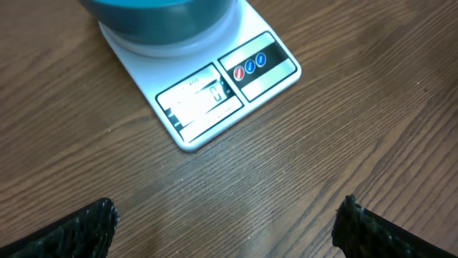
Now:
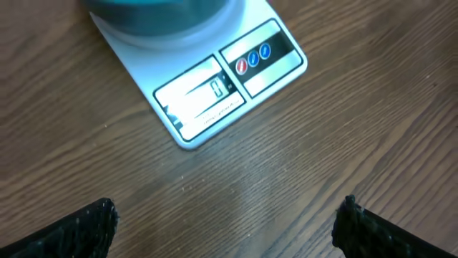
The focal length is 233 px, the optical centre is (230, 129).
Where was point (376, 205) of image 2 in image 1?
[378, 207]
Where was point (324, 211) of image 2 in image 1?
[325, 213]
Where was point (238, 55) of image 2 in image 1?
[236, 63]
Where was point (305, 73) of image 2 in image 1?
[299, 80]
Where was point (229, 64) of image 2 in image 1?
[227, 71]
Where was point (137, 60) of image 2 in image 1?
[141, 68]
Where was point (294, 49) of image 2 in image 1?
[288, 58]
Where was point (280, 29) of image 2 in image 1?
[274, 40]
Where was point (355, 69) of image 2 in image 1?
[347, 77]
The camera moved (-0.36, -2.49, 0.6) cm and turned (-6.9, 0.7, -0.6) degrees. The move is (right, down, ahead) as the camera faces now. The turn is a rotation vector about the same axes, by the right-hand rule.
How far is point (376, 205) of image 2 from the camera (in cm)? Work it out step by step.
Same point in image 1: (378, 207)
Lens distortion: small
Corrected for the turn = (378, 207) rotated by (6.9, -0.7, 0.6) degrees = (369, 178)
Disparity in y = 178 - 205 = -27 px
Pixels from centre = 178 - 129 = 49 px
Depth = (focal length * move down - pixels from centre * move ahead) / disparity = (233 * (-2.49) - 49 * 0.6) / (-27) = (-580.17 - 29.4) / (-27) = -609.57 / (-27) = 22.6 cm
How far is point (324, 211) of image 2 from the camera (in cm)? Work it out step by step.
Same point in image 1: (325, 213)
Lens distortion: small
Corrected for the turn = (325, 213) rotated by (6.9, -0.7, 0.6) degrees = (318, 183)
Disparity in y = 183 - 211 = -28 px
Pixels from centre = 183 - 129 = 54 px
Depth = (focal length * move down - pixels from centre * move ahead) / disparity = (233 * (-2.49) - 54 * 0.6) / (-28) = (-580.17 - 32.4) / (-28) = -612.57 / (-28) = 21.9 cm
